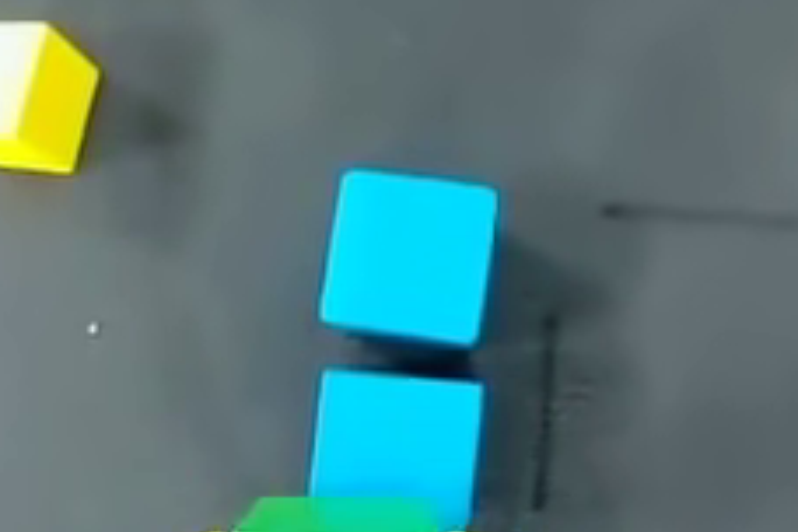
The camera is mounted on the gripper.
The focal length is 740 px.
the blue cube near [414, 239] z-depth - 139 millimetres.
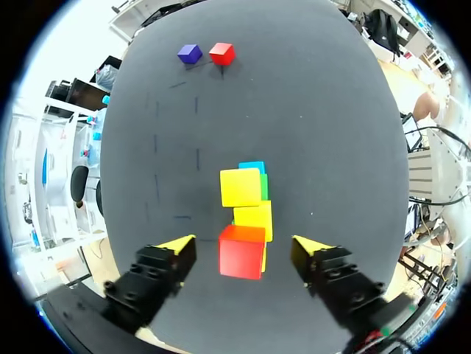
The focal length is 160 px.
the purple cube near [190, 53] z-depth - 195 millimetres.
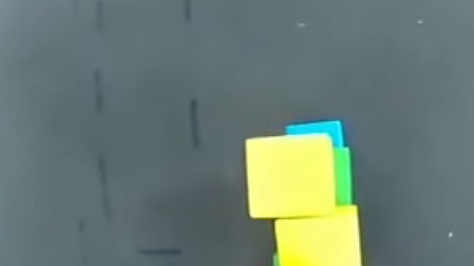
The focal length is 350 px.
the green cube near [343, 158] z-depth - 158 millimetres.
